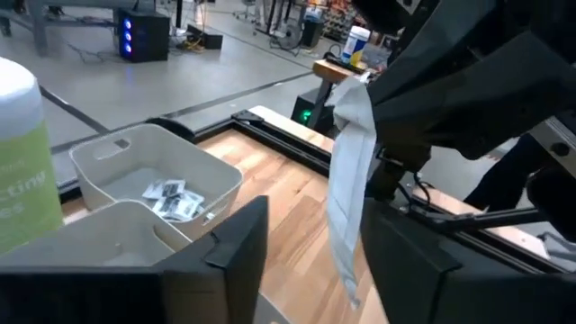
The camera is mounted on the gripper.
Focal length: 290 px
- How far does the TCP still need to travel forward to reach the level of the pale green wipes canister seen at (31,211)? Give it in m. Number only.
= 0.119
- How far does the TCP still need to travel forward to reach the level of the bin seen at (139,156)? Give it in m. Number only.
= 0.348
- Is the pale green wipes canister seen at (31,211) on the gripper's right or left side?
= left
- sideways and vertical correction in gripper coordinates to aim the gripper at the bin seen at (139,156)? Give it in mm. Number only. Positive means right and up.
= (-256, -93)
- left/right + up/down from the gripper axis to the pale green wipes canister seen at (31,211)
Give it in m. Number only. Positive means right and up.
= (-0.230, -0.065)
